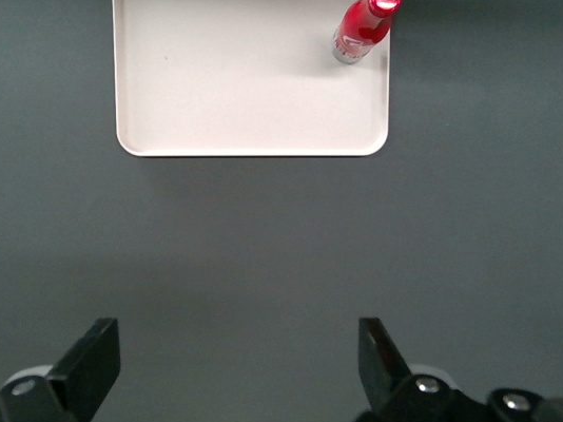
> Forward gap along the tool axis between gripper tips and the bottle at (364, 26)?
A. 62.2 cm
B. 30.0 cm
B
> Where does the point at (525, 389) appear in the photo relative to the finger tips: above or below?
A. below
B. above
A
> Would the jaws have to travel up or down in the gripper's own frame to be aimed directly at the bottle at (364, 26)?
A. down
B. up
B
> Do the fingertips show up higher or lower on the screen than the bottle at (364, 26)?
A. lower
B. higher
A
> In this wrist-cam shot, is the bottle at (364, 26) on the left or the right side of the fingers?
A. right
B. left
A
